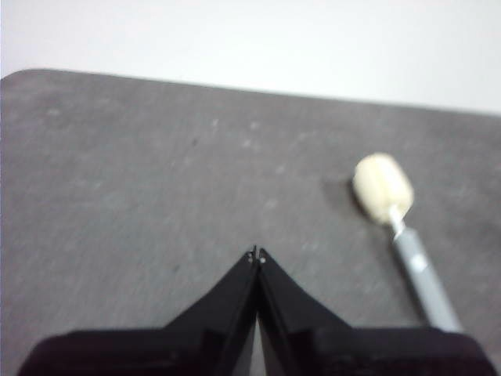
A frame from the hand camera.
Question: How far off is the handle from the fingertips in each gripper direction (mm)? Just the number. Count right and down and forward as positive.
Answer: [148, 124, 119]

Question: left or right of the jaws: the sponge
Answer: right

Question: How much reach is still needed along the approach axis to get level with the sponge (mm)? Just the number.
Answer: 249

